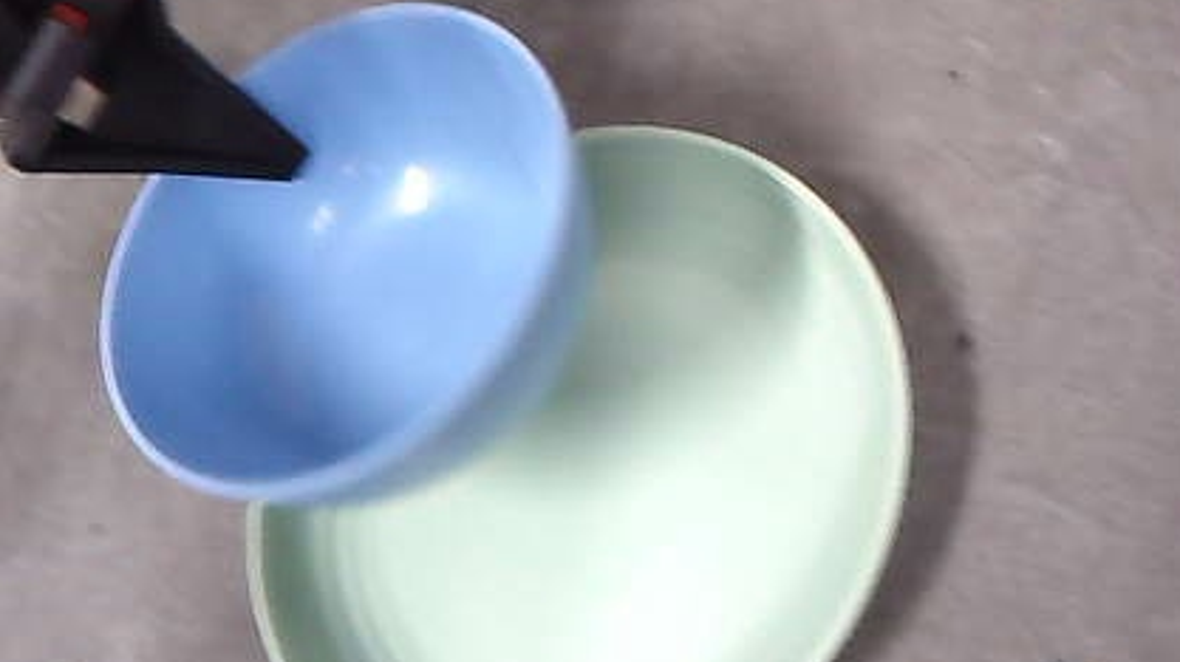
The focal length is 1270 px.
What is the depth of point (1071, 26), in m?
0.35
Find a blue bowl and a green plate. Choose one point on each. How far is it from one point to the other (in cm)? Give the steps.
Blue bowl: pixel (318, 338), depth: about 36.8 cm
Green plate: pixel (544, 637), depth: about 35.5 cm
Difference in the image plane: about 10.7 cm
Depth difference = 36.8 - 35.5 = 1.3 cm
Straight-line distance = sqrt(difference in the image plane^2 + depth difference^2) = sqrt(10.7^2 + 1.3^2) = 10.8 cm
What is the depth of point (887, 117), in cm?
36.8
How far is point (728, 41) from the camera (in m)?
0.40
